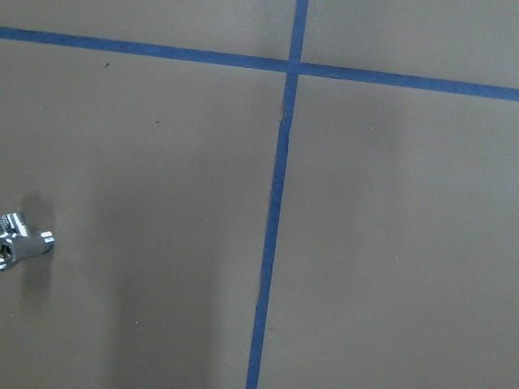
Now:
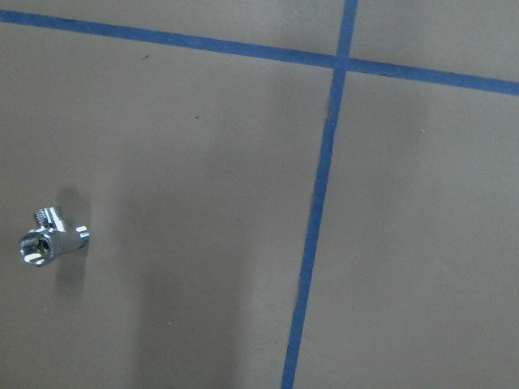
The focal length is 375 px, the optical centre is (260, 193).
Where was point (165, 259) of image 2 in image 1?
[131, 260]
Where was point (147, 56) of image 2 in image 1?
[107, 64]
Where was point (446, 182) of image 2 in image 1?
[395, 176]
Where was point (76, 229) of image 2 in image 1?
[41, 235]
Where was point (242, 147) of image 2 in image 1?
[202, 148]
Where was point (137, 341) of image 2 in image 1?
[105, 342]
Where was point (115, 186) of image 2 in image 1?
[79, 191]
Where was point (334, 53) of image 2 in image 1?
[286, 58]
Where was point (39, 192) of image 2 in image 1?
[3, 199]
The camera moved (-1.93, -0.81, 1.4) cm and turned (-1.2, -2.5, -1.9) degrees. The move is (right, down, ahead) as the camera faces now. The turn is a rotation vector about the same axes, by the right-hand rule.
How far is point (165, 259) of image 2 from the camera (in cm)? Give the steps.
In image 1: (131, 260)
Lens distortion: small
Corrected for the turn = (131, 260) rotated by (1.2, 2.5, 1.9) degrees = (147, 247)
Shift in x = 147 - 165 = -18 px
Pixels from centre = 147 - 260 = -113 px
Depth = (focal length * move right - pixels from centre * move ahead) / shift = (375 * (-1.93) - (-113) * 1.4) / (-18) = (-723.75 - (-158.2)) / (-18) = -565.55 / (-18) = 31.4 cm
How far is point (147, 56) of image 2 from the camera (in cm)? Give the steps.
In image 1: (107, 64)
Lens distortion: small
Corrected for the turn = (107, 64) rotated by (1.2, 2.5, 1.9) degrees = (129, 53)
Shift in x = 129 - 147 = -18 px
Pixels from centre = 129 - 260 = -131 px
Depth = (focal length * move right - pixels from centre * move ahead) / shift = (375 * (-1.93) - (-131) * 1.4) / (-18) = (-723.75 - (-183.4)) / (-18) = -540.35 / (-18) = 30.0 cm
